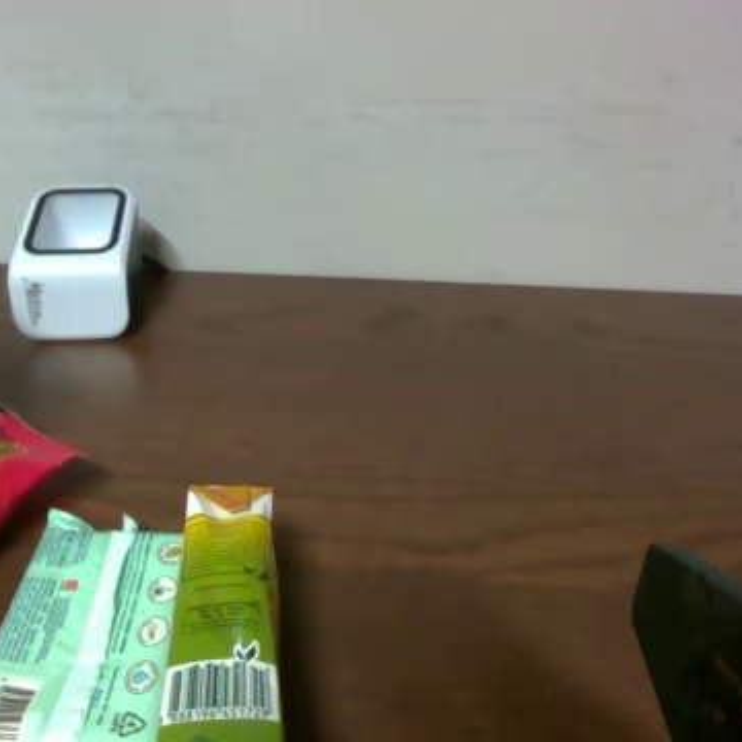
<question>Distance, please: fingertips to the green pack seen at (66, 687). Measure in m. Use a full sentence.</question>
<answer>The green pack seen at (66, 687) lies roughly 0.186 meters from the fingertips.</answer>
<question>Distance, please: fingertips to the barcode seen at (225, 689). Measure in m. Use a full sentence.</question>
<answer>The barcode seen at (225, 689) lies roughly 0.126 meters from the fingertips.</answer>
